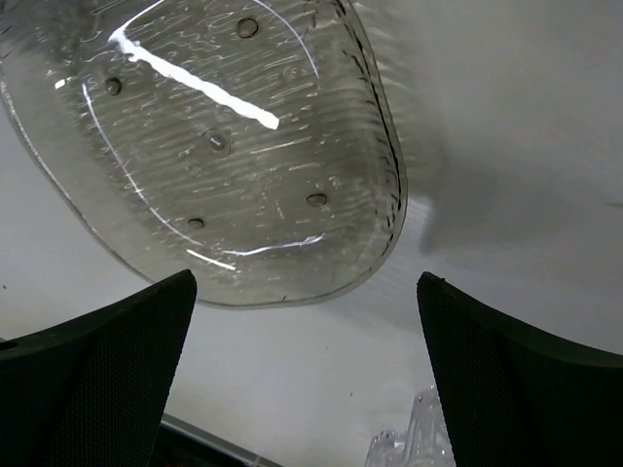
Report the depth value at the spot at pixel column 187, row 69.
Approx. 13.8 centimeters

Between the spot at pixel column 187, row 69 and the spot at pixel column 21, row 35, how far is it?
Approx. 7.0 centimeters

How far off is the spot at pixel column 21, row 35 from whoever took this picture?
Approx. 14.7 centimeters

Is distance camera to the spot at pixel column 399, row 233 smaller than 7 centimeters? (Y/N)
N

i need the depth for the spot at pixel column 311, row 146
Approx. 14.4 centimeters

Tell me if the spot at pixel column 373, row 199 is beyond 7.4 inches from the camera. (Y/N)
N

